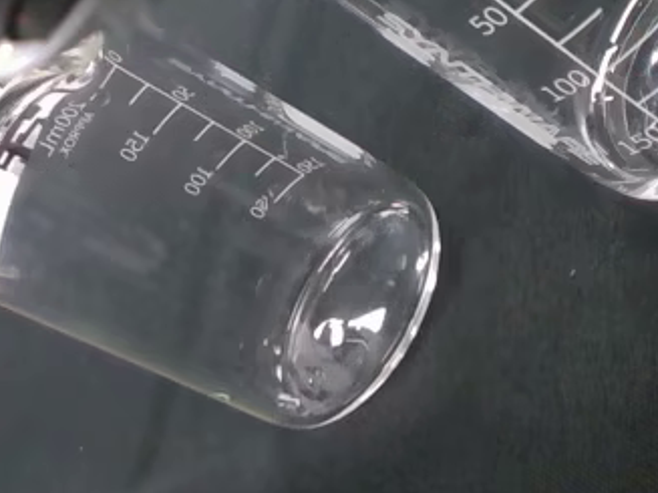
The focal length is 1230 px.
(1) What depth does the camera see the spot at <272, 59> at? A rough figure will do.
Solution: 15 inches
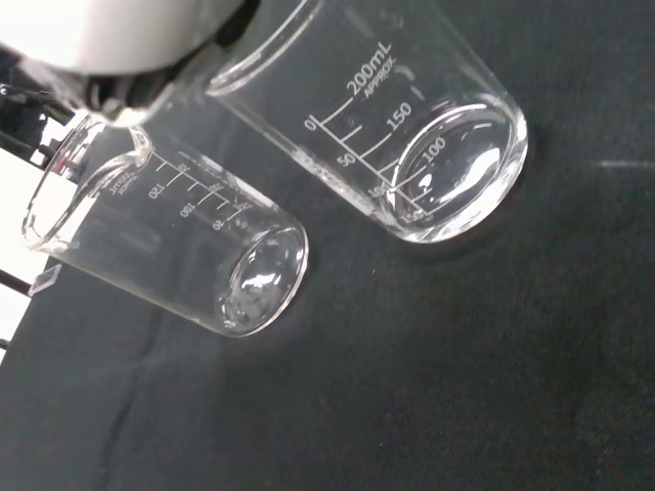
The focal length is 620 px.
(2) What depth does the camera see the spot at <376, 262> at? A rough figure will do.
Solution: 9 inches
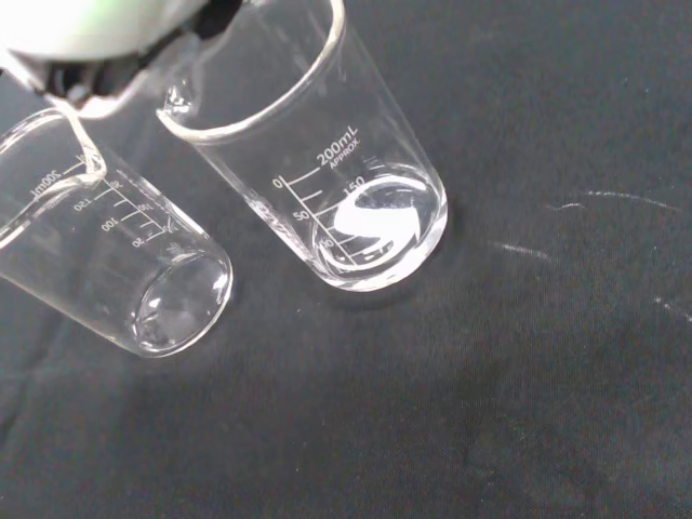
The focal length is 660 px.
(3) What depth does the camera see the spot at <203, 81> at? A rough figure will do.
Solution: 9 inches
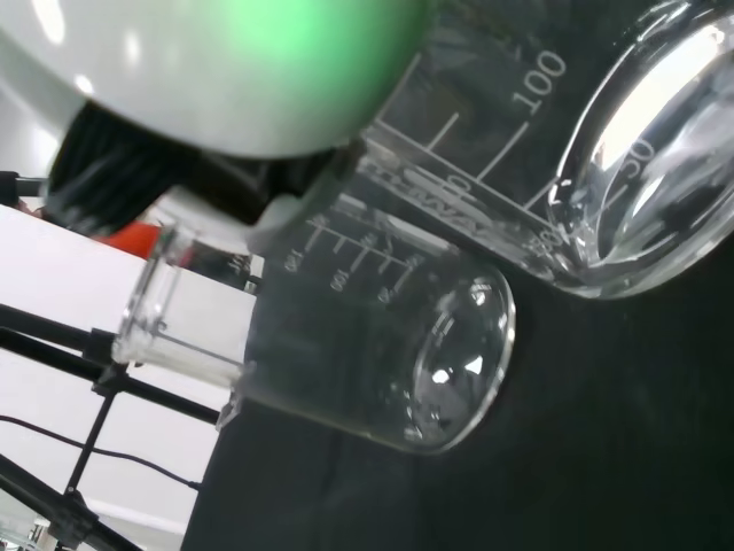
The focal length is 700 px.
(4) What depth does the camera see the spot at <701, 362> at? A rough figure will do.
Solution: 5 inches
